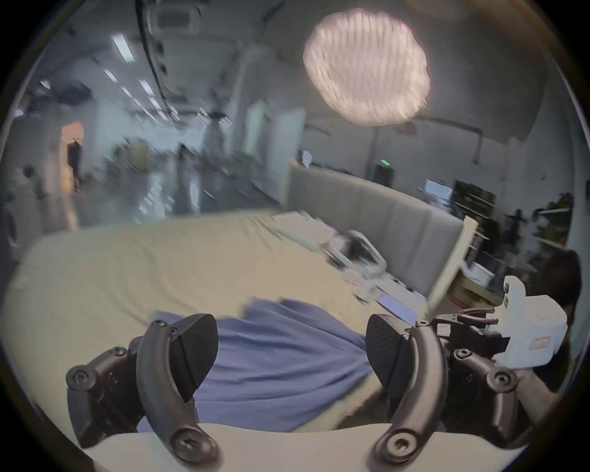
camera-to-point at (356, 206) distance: 880 mm
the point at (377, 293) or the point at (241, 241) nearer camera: the point at (377, 293)
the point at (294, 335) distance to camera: 413 mm
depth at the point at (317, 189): 1107 mm
